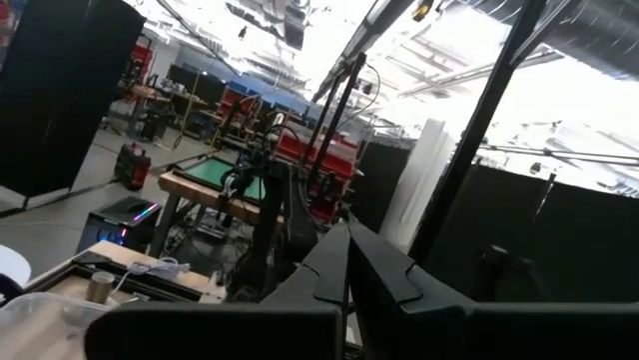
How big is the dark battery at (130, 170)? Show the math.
Physical size: about 50.6 cm
Opposite edges: (125, 186), (138, 147)
Apparent size = sqrt((138 - 125)^2 + (186 - 147)^2) = 41 px
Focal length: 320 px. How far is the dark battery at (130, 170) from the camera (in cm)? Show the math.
Depth = focal length * physical size / apparent size = 320 * 50.6 / 41 = 394.9 cm
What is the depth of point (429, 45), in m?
4.286
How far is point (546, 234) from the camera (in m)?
2.456
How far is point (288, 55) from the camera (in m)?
5.397
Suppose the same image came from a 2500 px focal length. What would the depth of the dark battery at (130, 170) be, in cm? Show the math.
Depth = focal length * physical size / apparent size = 2500 * 50.6 / 41 = 3085.4 cm
